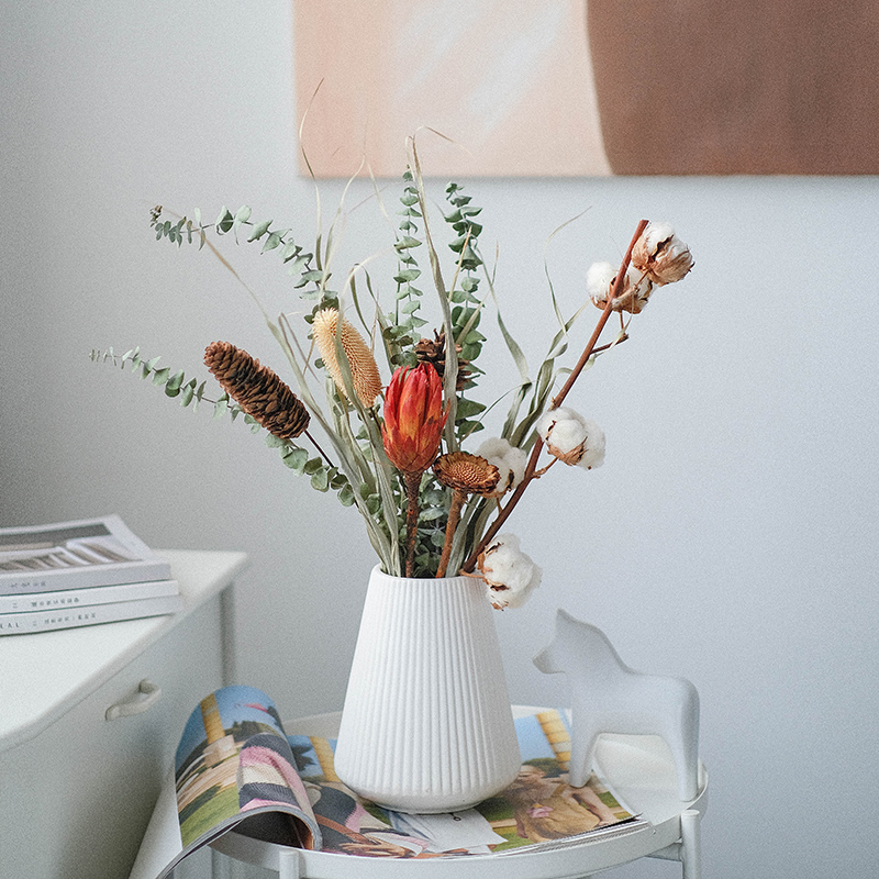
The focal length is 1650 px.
depth from camera for the white ribbed ceramic vase Approximately 5 ft.
How far is it from the white horse figurine seen at x=620, y=700 over to the dried flower bouquet seen at x=422, y=388? Approximately 1 ft.
Q: distance between the white ribbed ceramic vase seen at x=427, y=698 and the pine cone seen at x=257, y=390? Approximately 1 ft.
